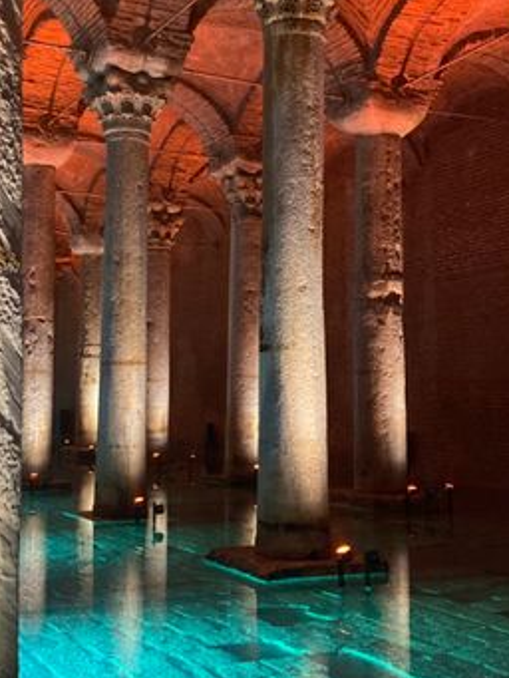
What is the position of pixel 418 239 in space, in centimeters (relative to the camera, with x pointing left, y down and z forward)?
(-327, -200, 1932)

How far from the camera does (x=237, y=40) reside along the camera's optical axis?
52.3ft

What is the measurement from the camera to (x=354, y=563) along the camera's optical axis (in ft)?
26.2

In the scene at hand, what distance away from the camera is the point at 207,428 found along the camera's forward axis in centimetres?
2351

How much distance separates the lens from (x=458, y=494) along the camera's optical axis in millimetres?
16578

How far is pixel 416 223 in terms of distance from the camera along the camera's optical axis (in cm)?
1937

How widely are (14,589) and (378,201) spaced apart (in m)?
10.8

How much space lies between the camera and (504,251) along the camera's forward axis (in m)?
17.2

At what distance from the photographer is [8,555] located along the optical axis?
9.01 feet

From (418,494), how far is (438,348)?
612cm

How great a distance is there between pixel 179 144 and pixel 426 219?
5483 millimetres

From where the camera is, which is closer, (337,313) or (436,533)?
(436,533)

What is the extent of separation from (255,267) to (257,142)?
2298mm

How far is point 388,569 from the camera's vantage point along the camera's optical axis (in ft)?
26.8

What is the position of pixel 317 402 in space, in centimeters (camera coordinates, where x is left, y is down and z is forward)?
(-51, 53, 801)

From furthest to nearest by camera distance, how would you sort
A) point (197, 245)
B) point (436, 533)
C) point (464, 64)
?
1. point (197, 245)
2. point (464, 64)
3. point (436, 533)

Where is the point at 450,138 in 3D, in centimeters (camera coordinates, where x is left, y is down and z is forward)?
(-375, -387, 1854)

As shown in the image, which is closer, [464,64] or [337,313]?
[464,64]

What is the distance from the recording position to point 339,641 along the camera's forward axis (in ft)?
19.5

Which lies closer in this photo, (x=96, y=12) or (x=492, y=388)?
(x=96, y=12)

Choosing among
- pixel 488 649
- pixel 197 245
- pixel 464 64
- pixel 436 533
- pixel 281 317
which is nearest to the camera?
pixel 488 649

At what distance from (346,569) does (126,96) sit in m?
6.57

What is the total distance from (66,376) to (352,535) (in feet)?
74.0
